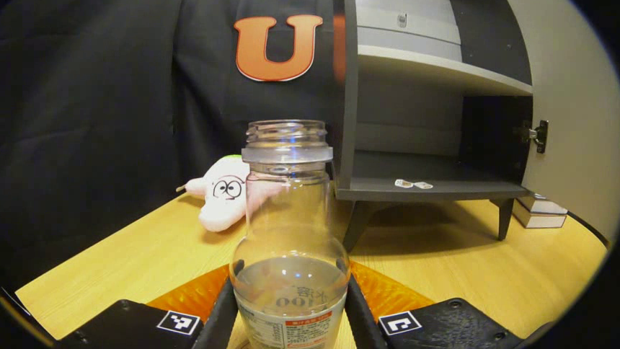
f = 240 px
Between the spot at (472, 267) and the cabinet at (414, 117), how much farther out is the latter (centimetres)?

Approx. 21.6 centimeters.

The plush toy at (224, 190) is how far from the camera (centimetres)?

Approx. 43.5 centimeters.

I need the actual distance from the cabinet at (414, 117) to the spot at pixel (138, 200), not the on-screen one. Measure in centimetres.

Approx. 91.5 centimeters.

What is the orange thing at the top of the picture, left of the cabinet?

It is a letter U on the black backdrop.

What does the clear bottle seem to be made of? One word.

Plastic

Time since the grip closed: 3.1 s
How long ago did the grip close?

The grip closed 3.1 s ago.

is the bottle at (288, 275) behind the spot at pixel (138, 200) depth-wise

No.

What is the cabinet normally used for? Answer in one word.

Storage

